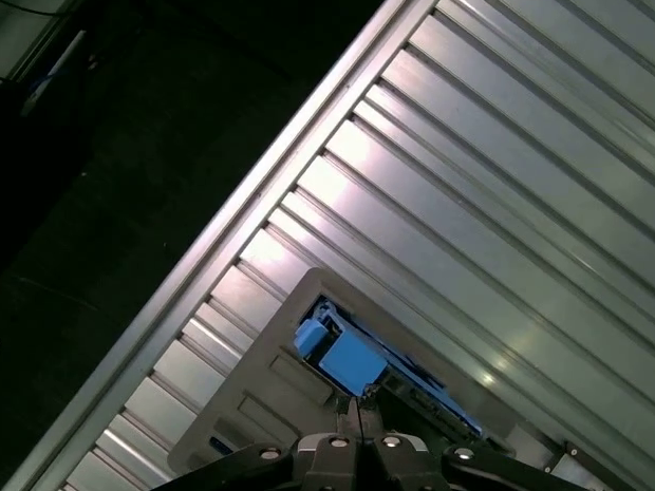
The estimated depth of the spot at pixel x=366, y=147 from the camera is 36 cm.
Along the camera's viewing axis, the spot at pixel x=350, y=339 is 20 cm out.
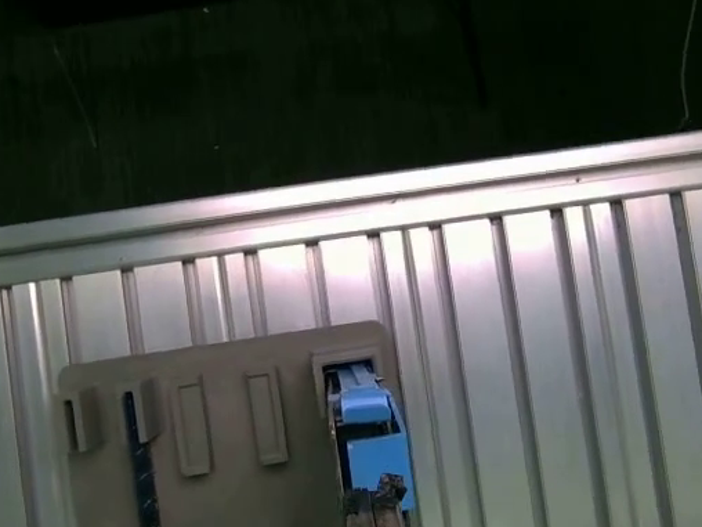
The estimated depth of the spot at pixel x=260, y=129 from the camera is 113 cm.
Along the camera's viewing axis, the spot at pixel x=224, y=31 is 115 cm out.
